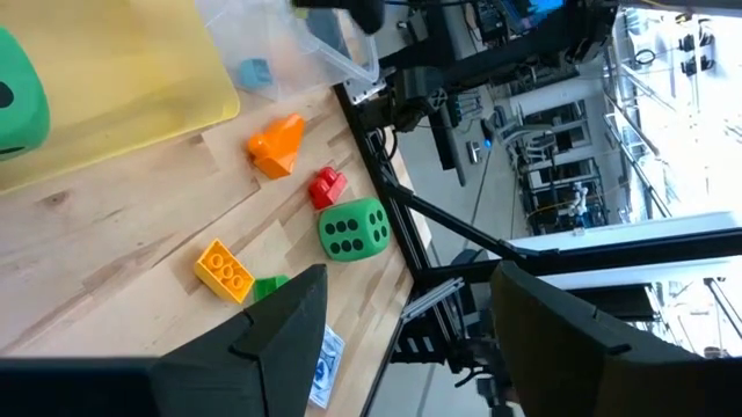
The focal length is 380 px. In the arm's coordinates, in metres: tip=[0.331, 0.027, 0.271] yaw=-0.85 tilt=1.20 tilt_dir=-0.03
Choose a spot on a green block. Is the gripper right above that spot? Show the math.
Green block: pixel (354, 221)
Spot straight below the gripper: (9, 327)
Gap right in the picture ≈ 0.310 m
Gap up in the picture ≈ 0.165 m
Picture right, in the arm's axes = (cos(yaw), sin(yaw)) = (cos(-0.85), sin(-0.85)) = (0.660, -0.751)
Picture up, in the arm's axes = (-sin(yaw), cos(yaw)) = (0.751, 0.660)
Move = gap right * picture right + gap up * picture up = 0.310 * (0.660, -0.751) + 0.165 * (0.751, 0.660) = (0.329, -0.124) m
Target = tip + move = (0.331, 0.027) + (0.329, -0.124) = (0.660, -0.097) m
Distance to move = sqrt(0.329^2 + (-0.124)^2) = 0.352 m
Lined up (within 0.02 m)? 0.352 >= 0.02, so no
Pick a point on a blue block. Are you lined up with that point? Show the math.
Blue block: pixel (256, 79)
Spot straight below the gripper: (9, 327)
Gap right in the picture ≈ 0.134 m
Gap up in the picture ≈ 0.295 m
Picture right, in the arm's axes = (cos(yaw), sin(yaw)) = (cos(-0.85), sin(-0.85)) = (0.660, -0.751)
Picture up, in the arm's axes = (-sin(yaw), cos(yaw)) = (0.751, 0.660)
Move = gap right * picture right + gap up * picture up = 0.134 * (0.660, -0.751) + 0.295 * (0.751, 0.660) = (0.310, 0.094) m
Target = tip + move = (0.331, 0.027) + (0.310, 0.094) = (0.641, 0.121) m
Distance to move = sqrt(0.310^2 + 0.094^2) = 0.324 m
Lined up (within 0.02 m)? 0.324 >= 0.02, so no
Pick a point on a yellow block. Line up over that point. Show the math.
Yellow block: pixel (220, 270)
Spot straight below the gripper: (9, 327)
Gap right in the picture ≈ 0.138 m
Gap up in the picture ≈ 0.065 m
Picture right, in the arm's axes = (cos(yaw), sin(yaw)) = (cos(-0.85), sin(-0.85)) = (0.660, -0.751)
Picture up, in the arm's axes = (-sin(yaw), cos(yaw)) = (0.751, 0.660)
Move = gap right * picture right + gap up * picture up = 0.138 * (0.660, -0.751) + 0.065 * (0.751, 0.660) = (0.140, -0.061) m
Target = tip + move = (0.331, 0.027) + (0.140, -0.061) = (0.471, -0.034) m
Distance to move = sqrt(0.140^2 + (-0.061)^2) = 0.153 m
Lined up to begin with (within 0.02 m)? 0.153 >= 0.02, so no
